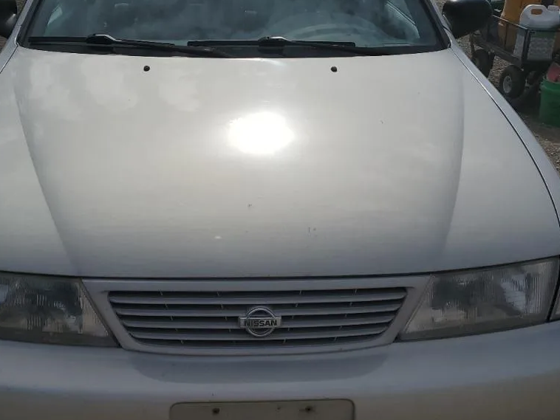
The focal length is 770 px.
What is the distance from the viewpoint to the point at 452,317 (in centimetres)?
190

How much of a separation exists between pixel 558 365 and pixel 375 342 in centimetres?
45

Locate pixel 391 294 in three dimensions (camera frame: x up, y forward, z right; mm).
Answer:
(-197, 1850, 260)

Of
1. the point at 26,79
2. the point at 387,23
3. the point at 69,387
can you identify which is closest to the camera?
the point at 69,387

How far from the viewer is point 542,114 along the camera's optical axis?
5690mm

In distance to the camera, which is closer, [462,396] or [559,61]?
[462,396]

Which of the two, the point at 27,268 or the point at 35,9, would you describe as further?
the point at 35,9

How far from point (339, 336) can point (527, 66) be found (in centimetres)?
458

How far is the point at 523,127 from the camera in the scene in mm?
2427

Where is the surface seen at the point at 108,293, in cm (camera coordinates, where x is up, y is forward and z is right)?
(-19, 178, -40)

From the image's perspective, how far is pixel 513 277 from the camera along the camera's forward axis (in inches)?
76.6

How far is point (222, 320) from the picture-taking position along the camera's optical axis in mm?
1794

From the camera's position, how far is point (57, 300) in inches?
70.9

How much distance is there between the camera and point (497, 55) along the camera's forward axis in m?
6.21

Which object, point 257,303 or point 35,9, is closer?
point 257,303

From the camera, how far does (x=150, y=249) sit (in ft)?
5.85

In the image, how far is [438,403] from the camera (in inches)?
72.2

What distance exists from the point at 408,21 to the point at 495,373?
1576 mm

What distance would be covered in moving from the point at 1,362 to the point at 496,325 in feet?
3.91

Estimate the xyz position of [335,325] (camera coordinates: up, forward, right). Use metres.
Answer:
(-0.27, 1.83, 0.13)

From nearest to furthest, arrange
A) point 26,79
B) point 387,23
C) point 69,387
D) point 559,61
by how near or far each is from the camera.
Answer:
point 69,387
point 26,79
point 387,23
point 559,61

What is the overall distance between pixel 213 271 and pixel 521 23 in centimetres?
474

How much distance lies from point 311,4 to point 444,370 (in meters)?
1.61
